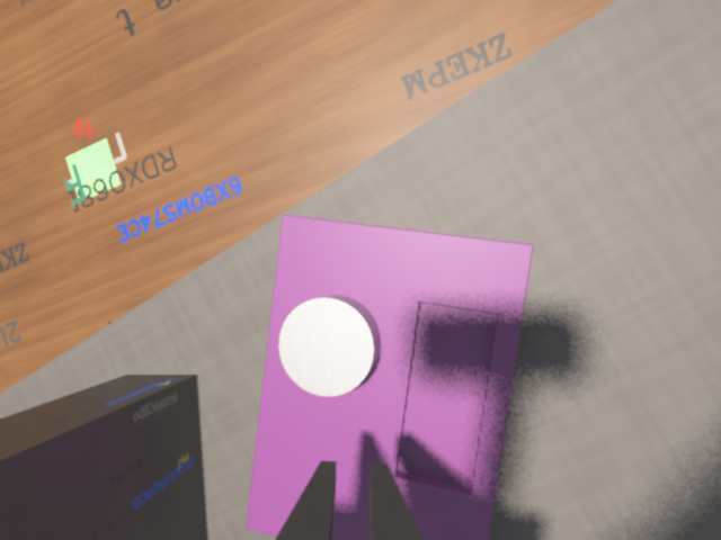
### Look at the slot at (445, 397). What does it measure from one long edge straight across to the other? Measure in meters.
0.03

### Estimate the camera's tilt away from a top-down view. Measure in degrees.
13

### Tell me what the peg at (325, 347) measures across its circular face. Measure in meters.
0.04

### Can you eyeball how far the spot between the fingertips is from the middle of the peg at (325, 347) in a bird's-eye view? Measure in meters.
0.04

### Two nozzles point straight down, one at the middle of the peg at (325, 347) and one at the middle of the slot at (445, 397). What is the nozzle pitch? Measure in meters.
0.05

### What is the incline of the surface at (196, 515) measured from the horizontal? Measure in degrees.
90

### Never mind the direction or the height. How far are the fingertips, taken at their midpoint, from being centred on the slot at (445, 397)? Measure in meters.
0.03

